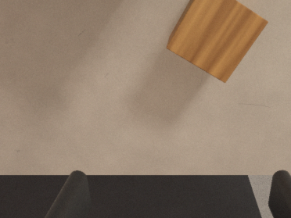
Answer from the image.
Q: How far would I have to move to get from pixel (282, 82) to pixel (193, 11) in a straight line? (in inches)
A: About 3.1 inches
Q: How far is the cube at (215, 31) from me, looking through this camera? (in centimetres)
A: About 12.4 centimetres
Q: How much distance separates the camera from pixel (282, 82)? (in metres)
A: About 0.162 metres
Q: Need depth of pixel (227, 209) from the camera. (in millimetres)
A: About 543 millimetres
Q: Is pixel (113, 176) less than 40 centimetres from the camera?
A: Nope
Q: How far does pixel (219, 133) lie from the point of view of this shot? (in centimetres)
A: About 18.1 centimetres
